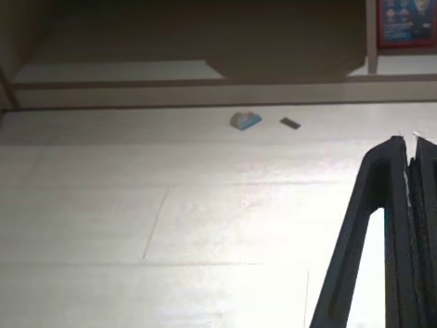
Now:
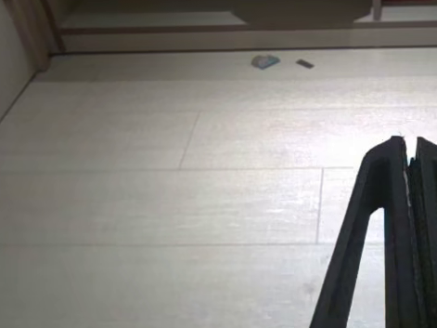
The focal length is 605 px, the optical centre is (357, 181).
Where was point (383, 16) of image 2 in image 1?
[379, 68]
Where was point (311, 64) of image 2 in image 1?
[297, 124]
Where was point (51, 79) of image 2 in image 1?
[1, 142]
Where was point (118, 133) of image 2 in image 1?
[73, 214]
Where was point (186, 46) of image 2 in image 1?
[156, 102]
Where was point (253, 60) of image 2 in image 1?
[232, 119]
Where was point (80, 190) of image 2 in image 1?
[24, 290]
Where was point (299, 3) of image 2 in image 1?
[284, 51]
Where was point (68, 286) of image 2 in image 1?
out of view
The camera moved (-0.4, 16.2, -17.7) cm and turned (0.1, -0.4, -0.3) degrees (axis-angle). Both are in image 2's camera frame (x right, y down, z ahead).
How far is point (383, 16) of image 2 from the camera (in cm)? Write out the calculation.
In image 1: (379, 68)
Lens distortion: small
Without the rotation = (379, 68) rotated by (-0.1, 0.4, 0.3) degrees = (384, 69)
Disparity in y = 69 - 16 = 53 px
Pixels from centre = 69 - 181 = -112 px
Depth = (focal length × move down - pixels from centre × move ahead) / disparity = (605 × 16.2 - (-112) × (-17.7)) / 53 = (9801 - 1982.4) / 53 = 7818.6 / 53 = 147.5 cm
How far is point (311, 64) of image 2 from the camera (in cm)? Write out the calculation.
In image 1: (297, 124)
Lens distortion: small
Without the rotation = (297, 124) rotated by (-0.1, 0.4, 0.3) degrees = (302, 125)
Disparity in y = 125 - 64 = 61 px
Pixels from centre = 125 - 181 = -56 px
Depth = (focal length × move down - pixels from centre × move ahead) / disparity = (605 × 16.2 - (-56) × (-17.7)) / 61 = (9801 - 991.2) / 61 = 8809.8 / 61 = 144.4 cm
